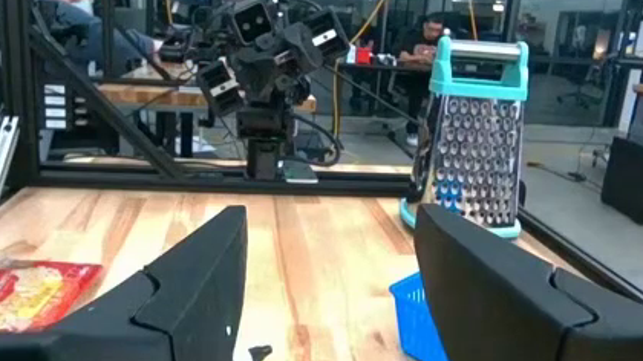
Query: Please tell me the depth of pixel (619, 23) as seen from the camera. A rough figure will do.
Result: Approx. 485 centimeters.
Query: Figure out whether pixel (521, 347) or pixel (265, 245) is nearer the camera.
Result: Pixel (521, 347).
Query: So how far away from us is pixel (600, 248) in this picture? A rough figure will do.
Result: Approx. 289 centimeters.
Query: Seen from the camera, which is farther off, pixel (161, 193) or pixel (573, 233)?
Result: Pixel (573, 233).
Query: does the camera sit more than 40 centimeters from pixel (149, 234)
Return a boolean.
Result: True
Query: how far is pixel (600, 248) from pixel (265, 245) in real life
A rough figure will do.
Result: Approx. 282 centimeters.
